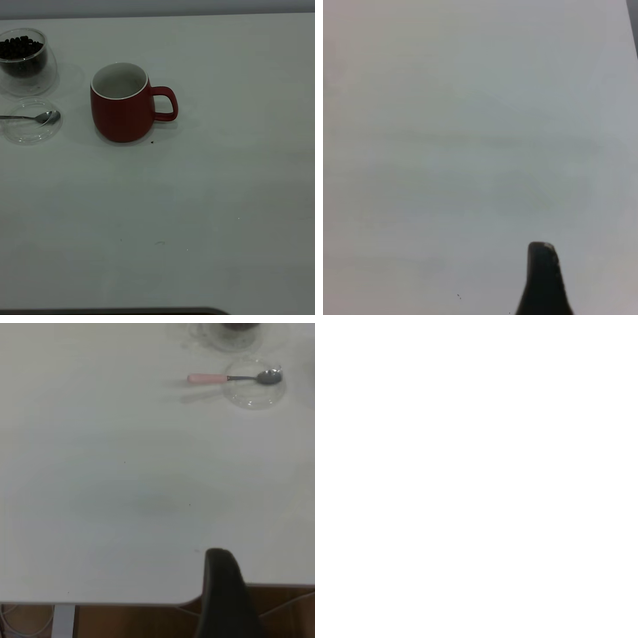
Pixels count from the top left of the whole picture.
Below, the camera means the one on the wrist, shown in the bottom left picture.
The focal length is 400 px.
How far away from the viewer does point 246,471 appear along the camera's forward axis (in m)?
0.519

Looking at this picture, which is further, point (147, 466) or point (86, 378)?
point (86, 378)

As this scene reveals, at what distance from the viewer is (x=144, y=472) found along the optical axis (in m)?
0.515

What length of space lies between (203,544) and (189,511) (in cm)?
4.5

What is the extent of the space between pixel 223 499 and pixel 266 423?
129 mm

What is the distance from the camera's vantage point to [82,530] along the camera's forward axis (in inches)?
18.85

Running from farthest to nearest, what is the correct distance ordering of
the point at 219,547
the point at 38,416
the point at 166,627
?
1. the point at 166,627
2. the point at 38,416
3. the point at 219,547

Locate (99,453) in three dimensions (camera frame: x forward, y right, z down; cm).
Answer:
(52.5, -7.5, -3.6)

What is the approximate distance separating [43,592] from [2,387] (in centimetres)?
29.8

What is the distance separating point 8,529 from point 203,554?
0.234 m

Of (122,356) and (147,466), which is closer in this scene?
(147,466)

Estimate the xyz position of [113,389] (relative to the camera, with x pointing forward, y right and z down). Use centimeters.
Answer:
(57.1, -6.2, -13.0)

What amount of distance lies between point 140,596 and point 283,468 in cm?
24.2

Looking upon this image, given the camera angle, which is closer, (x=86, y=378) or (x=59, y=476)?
(x=59, y=476)

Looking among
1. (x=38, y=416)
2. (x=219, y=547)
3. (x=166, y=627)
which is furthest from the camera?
(x=166, y=627)

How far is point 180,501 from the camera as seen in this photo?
499 millimetres

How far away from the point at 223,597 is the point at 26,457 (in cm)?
46.7

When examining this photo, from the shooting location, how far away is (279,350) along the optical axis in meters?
0.606

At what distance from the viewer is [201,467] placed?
52.0 cm

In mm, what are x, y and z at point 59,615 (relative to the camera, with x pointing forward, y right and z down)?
(1219, -299, 414)

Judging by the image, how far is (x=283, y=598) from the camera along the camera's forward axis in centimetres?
127.0

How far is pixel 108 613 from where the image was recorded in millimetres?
1224

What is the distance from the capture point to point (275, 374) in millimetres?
580
